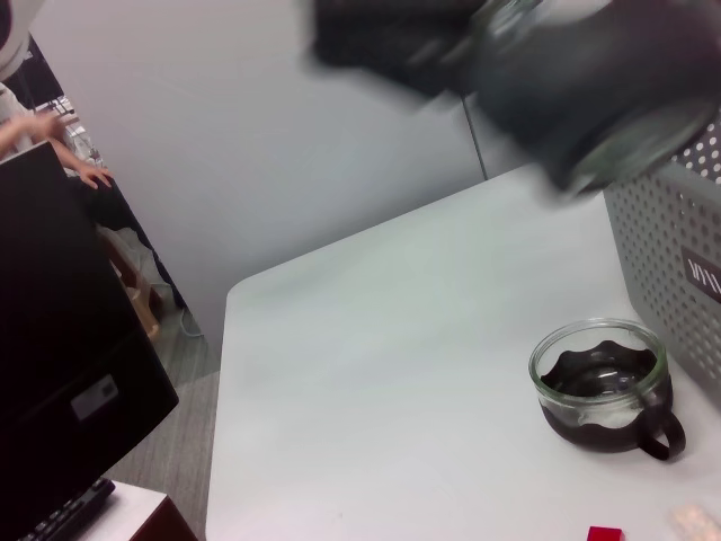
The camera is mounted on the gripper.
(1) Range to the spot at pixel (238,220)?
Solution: about 81.1 centimetres
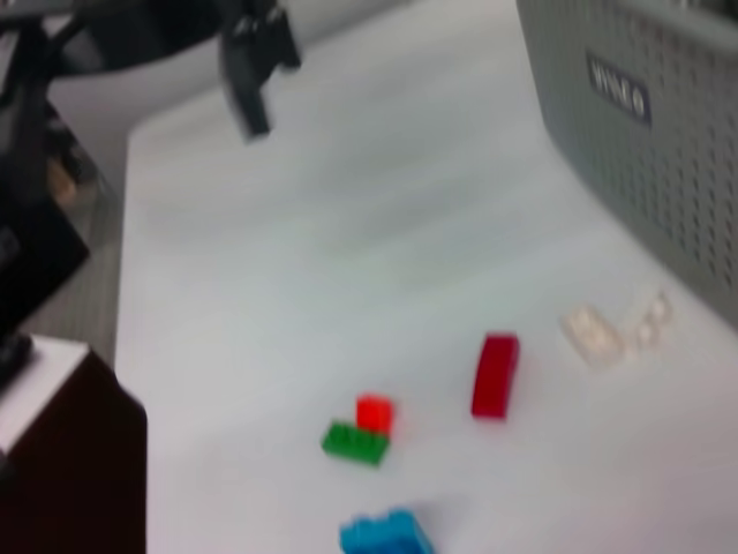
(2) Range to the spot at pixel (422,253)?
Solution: about 43.4 centimetres
